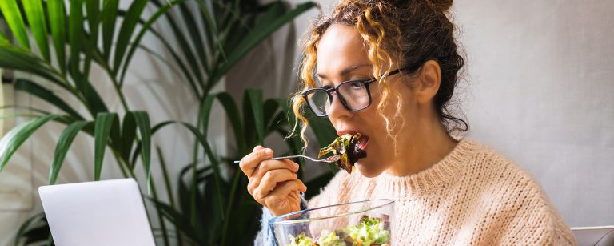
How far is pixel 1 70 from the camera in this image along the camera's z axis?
2057 mm

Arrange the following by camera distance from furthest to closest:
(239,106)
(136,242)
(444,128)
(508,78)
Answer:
(239,106) > (508,78) > (444,128) > (136,242)

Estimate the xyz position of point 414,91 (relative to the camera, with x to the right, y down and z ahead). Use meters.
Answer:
(0.21, -0.06, 1.22)

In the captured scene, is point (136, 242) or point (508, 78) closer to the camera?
point (136, 242)

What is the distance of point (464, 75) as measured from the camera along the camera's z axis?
1773mm

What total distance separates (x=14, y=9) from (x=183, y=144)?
1.00 metres

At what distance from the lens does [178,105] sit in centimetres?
261

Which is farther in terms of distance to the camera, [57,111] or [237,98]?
[237,98]

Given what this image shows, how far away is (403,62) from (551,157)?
702mm

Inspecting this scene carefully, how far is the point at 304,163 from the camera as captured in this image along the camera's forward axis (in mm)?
2451

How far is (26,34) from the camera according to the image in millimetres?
1841

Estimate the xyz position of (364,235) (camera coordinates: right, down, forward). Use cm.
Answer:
(7, 15, 81)

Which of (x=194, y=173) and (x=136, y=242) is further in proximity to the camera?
(x=194, y=173)

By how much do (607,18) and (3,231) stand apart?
6.19 ft

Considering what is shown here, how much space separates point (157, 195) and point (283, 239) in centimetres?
177

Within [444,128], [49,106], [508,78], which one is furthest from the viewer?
[49,106]

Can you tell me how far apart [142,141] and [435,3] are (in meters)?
0.86

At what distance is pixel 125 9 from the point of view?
2.42 m

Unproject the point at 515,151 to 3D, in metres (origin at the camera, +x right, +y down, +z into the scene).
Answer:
(0.58, 0.08, 1.75)

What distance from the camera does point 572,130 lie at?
161cm

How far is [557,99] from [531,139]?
135 mm

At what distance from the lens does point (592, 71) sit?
5.14 ft

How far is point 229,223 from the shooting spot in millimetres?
2221
